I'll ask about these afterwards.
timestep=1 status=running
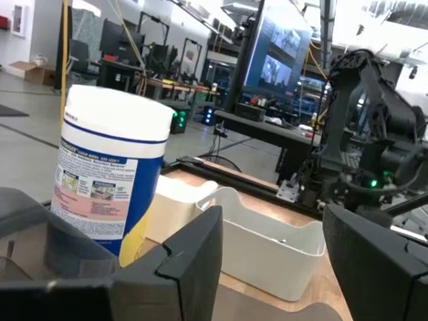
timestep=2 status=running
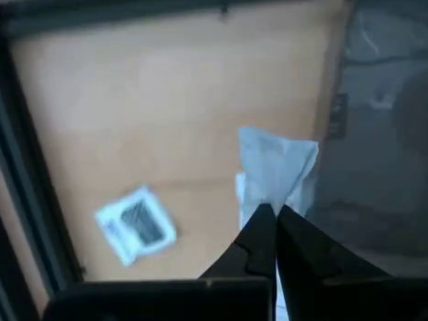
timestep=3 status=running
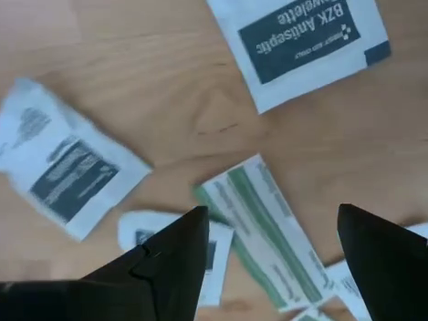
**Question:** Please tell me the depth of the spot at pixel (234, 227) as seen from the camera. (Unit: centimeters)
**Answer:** 13.2

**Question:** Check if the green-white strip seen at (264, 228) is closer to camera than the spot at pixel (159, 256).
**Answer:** No

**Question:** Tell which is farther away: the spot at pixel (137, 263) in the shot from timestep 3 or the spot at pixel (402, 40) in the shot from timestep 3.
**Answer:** spot at pixel (402, 40) in the shot from timestep 3

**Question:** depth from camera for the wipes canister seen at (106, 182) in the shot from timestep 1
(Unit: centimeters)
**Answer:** 31.0

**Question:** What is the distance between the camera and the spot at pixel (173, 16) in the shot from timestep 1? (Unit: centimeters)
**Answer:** 500.9

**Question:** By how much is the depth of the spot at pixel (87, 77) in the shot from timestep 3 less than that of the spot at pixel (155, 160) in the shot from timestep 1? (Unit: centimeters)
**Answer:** 22.1

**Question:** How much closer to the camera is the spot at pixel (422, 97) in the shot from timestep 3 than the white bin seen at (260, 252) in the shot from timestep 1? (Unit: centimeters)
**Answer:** 28.9

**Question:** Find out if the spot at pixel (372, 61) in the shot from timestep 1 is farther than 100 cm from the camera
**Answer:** No

